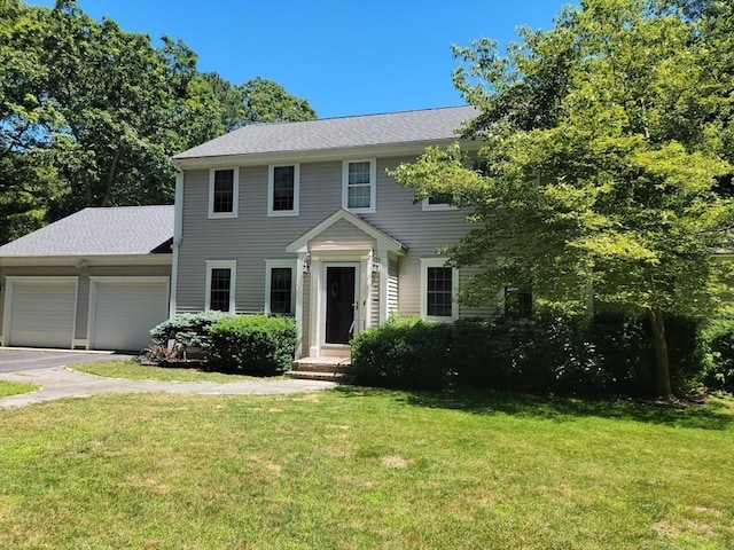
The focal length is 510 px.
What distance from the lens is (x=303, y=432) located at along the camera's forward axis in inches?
246

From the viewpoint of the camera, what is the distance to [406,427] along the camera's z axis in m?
6.63

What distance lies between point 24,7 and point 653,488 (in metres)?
31.4

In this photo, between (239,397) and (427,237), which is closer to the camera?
(239,397)

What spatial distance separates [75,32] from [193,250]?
749 inches

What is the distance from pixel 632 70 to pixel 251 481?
9009 mm

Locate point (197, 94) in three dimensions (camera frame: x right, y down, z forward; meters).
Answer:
(-10.50, -11.21, 31.69)

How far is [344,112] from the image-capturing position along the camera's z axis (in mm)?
17969

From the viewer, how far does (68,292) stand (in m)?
16.7

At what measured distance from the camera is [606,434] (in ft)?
21.9

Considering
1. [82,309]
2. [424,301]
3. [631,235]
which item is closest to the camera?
[631,235]

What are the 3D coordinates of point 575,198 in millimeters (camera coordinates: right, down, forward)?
(3227, -1182, 7914)

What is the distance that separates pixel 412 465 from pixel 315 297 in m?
7.49

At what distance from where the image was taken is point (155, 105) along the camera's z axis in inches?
1083

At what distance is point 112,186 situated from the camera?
2827 centimetres

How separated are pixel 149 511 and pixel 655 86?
9271 millimetres

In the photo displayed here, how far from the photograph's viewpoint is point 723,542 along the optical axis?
3.56 m

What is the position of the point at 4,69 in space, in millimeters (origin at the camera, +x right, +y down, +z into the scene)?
(-14422, -8179, 20281)

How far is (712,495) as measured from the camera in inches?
177

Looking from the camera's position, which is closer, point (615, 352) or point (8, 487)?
point (8, 487)

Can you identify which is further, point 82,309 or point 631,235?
point 82,309

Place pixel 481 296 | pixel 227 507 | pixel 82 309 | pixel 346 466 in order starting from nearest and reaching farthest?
pixel 227 507 → pixel 346 466 → pixel 481 296 → pixel 82 309

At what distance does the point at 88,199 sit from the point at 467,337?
24.6 metres
